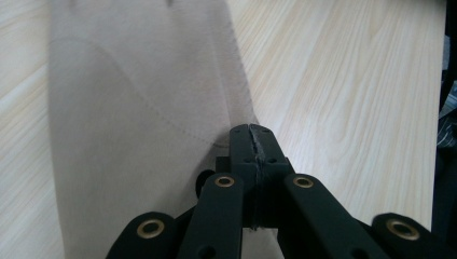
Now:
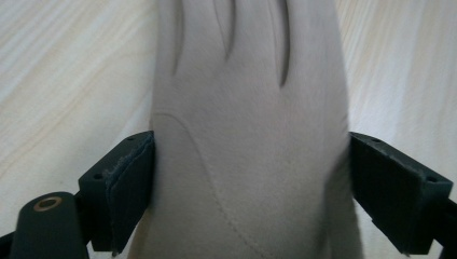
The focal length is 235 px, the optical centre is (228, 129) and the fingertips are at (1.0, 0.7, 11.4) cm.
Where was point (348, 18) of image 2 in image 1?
[262, 21]
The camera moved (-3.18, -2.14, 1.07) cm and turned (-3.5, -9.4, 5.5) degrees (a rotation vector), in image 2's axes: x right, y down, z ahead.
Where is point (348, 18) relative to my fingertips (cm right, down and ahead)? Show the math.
Match in image 1: (262, 21)
Lens distortion: small
Corrected for the turn = (262, 21) rotated by (3.5, 9.4, -5.5) degrees = (292, -6)
Disparity in x = 292 - 348 = -56 px
Pixels from centre = 292 - 228 = 64 px
Depth = (focal length · move right - pixels from centre · move ahead) / disparity = (235 · (-3.18) - 64 · 1.07) / (-56) = (-747.3 - 68.48) / (-56) = -815.78 / (-56) = 14.6 cm
Right of the camera = (x - centre x) · depth / focal length = (348 - 228) · 14.6 / 235 = 7.5 cm
Down from the camera = (y - centre y) · depth / focal length = (18 - 129) · 14.6 / 235 = -6.9 cm
Offset = (right, down, depth) - fingertips = (7.5, -6.9, 14.6) - (1.0, 0.7, 11.4) = (6.5, -7.6, 3.2) cm
Would the fingertips close on that exact spot? no
